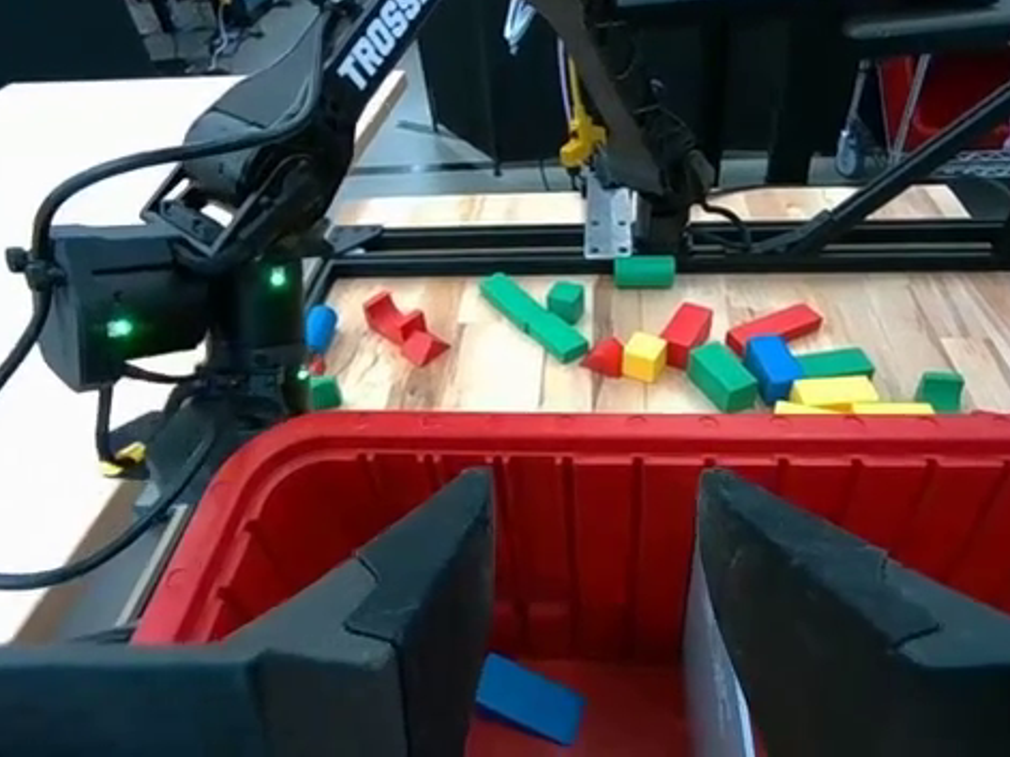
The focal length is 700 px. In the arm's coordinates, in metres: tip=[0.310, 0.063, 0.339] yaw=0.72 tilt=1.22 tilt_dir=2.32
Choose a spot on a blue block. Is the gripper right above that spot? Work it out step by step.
Blue block: at (528, 695)
Going straight down, the gripper lands: below the picture
Gap right in the picture ≈ -0.036 m
Gap up in the picture ≈ 0.117 m
Picture right, in the arm's axes = (cos(yaw), sin(yaw)) = (cos(0.72), sin(0.72)) = (0.752, 0.659)
Picture up, in the arm's axes = (-sin(yaw), cos(yaw)) = (-0.659, 0.752)
Move = gap right · picture right + gap up · picture up = -0.036 · (0.752, 0.659) + 0.117 · (-0.659, 0.752) = (-0.104, 0.064) m
New position = tip + move = (0.310, 0.063) + (-0.104, 0.064) = (0.206, 0.127) m
Distance to move = √((-0.104)² + 0.064²) = 0.122 m
Lined up (within 0.02 m)? 0.122 ≥ 0.02, so no
